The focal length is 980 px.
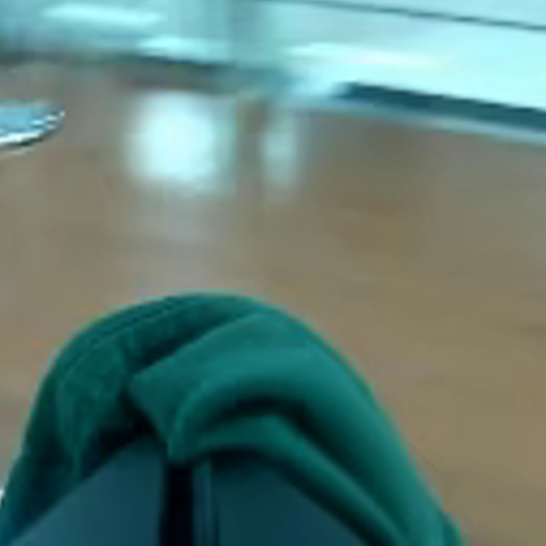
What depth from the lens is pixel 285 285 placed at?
3.639 ft

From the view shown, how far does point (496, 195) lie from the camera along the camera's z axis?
125.5 centimetres

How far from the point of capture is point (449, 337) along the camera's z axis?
1.050 m

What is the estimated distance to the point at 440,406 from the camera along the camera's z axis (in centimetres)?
97.2

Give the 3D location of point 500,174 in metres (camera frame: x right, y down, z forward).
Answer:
(0.289, -0.127, 1.292)

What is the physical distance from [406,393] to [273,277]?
219 mm

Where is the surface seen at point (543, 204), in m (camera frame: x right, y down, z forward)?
(0.328, -0.084, 1.240)

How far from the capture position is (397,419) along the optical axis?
957mm

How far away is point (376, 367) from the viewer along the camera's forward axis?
1010 millimetres

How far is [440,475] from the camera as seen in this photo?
35.70 inches

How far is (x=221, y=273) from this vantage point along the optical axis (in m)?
1.122

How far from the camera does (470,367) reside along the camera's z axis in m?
1.015

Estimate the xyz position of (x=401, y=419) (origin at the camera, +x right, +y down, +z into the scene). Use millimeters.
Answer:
(122, 139, 958)
